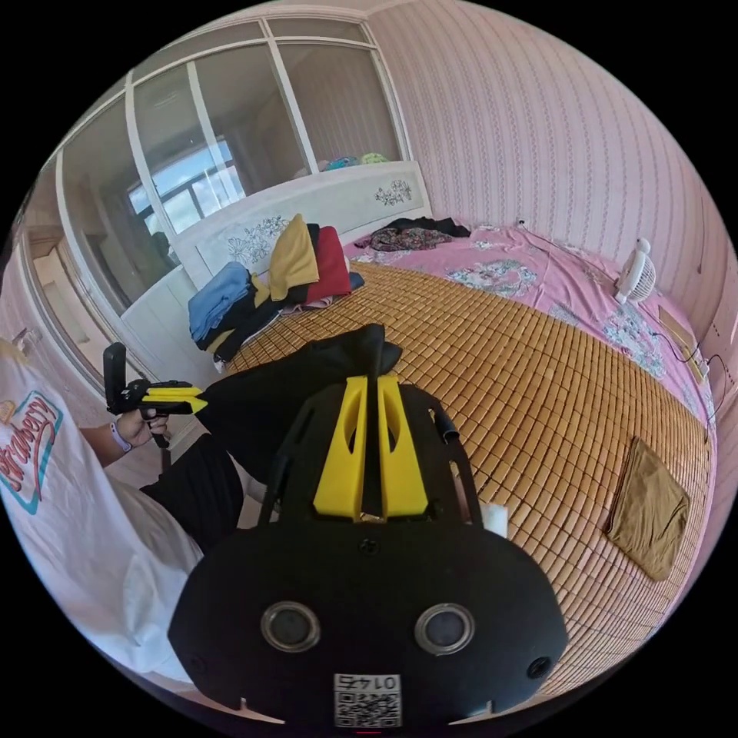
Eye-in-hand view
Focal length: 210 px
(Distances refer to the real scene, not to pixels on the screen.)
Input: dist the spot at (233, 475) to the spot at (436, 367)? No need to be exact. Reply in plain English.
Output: My estimate is 22 inches.
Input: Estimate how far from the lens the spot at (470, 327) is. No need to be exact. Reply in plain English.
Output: Somewhere near 22 inches.
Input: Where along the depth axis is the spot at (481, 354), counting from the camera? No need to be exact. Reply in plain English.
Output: The depth is 19 inches.
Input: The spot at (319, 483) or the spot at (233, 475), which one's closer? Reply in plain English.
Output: The closer one is the spot at (319, 483).
